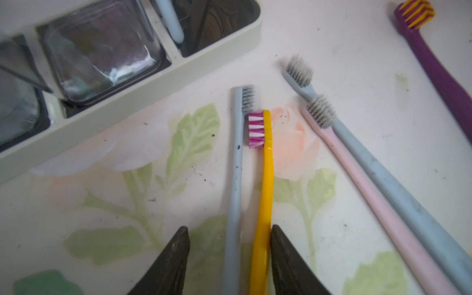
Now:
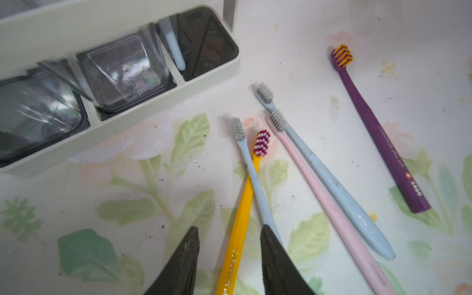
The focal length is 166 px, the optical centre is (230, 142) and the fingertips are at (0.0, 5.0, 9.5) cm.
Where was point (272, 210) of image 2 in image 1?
[314, 246]
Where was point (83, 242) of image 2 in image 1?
[46, 288]
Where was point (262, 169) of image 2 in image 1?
[298, 184]
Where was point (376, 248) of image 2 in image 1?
out of view
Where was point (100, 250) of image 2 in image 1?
out of view
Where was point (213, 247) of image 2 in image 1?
out of view
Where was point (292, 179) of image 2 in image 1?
[343, 199]
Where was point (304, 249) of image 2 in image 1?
out of view
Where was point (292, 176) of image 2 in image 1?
[342, 194]
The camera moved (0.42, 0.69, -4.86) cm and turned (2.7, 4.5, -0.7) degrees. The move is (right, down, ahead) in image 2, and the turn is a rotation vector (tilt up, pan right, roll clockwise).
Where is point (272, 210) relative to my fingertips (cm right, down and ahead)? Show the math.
In image 1: (314, 246)
Lens distortion: small
With the camera's turn undone = (314, 246) rotated by (-2.7, -4.5, 0.7) degrees = (299, 254)
Shift in y = 254 - 210 = 44 px
Pixels from centre = 254 - 142 = 112 px
Depth = (focal length * move down - pixels from centre * move ahead) / shift = (166 * 0.69 - 112 * (-4.86)) / 44 = (114.54 - (-544.32)) / 44 = 658.86 / 44 = 15.0 cm
Right of the camera ≈ 3.7 cm
Down from the camera ≈ 5.7 cm
Offset = (right, down, depth) - fingertips = (3.7, 5.7, 15.0) - (0.0, 5.0, 9.5) = (3.7, 0.7, 5.5) cm
Between the fingers? no
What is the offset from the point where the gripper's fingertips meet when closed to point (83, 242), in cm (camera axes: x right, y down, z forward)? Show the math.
In image 1: (46, 288)
Lens distortion: small
With the camera's turn undone = (46, 288) rotated by (-2.7, -4.5, 0.7) degrees = (2, 316)
Shift in x = 2 - 83 = -81 px
Pixels from centre = 2 - 230 = -228 px
Depth = (focal length * move right - pixels from centre * move ahead) / shift = (166 * 0.42 - (-228) * (-4.86)) / (-81) = (69.72 - 1108.08) / (-81) = -1038.36 / (-81) = 12.8 cm
Right of the camera ≈ -11.4 cm
Down from the camera ≈ 7.2 cm
Offset = (right, down, depth) - fingertips = (-11.4, 7.2, 12.8) - (0.0, 5.0, 9.5) = (-11.4, 2.2, 3.3) cm
Between the fingers? no
